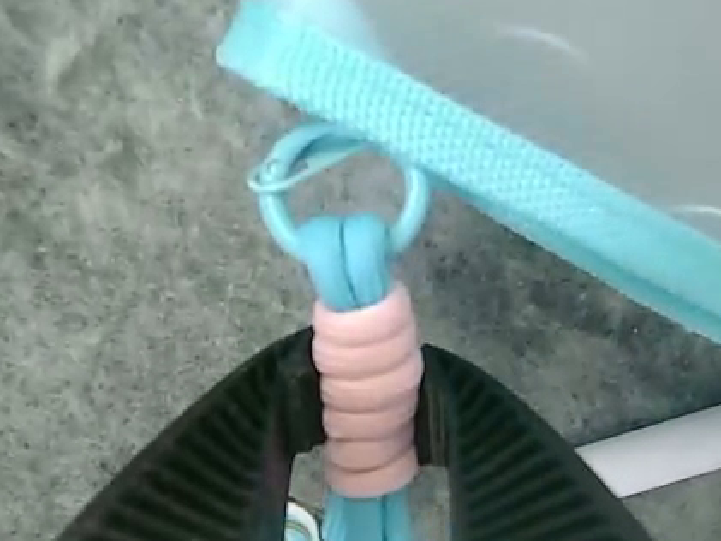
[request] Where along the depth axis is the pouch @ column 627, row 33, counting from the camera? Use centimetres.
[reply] about 14.6 centimetres
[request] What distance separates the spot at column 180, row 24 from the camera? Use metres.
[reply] about 0.150 metres
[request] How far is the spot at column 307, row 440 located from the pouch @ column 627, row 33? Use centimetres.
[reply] about 9.8 centimetres
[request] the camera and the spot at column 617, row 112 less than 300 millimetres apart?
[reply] yes
